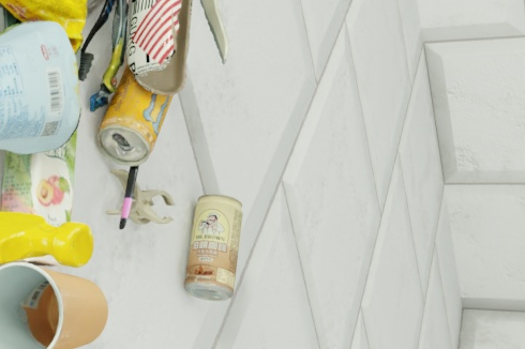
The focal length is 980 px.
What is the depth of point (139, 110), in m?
0.988
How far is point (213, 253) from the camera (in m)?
1.143
